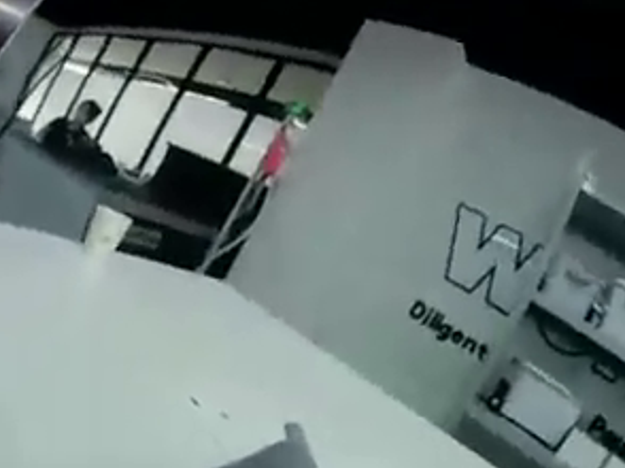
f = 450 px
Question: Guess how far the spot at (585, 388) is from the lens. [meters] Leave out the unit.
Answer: 2.088

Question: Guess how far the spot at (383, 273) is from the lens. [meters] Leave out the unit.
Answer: 2.719

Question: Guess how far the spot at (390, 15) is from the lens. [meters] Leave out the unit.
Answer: 2.924

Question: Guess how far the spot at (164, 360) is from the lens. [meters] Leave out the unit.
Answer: 0.473

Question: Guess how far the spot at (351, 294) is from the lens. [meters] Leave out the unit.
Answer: 2.756

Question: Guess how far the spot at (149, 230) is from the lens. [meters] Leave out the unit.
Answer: 2.555

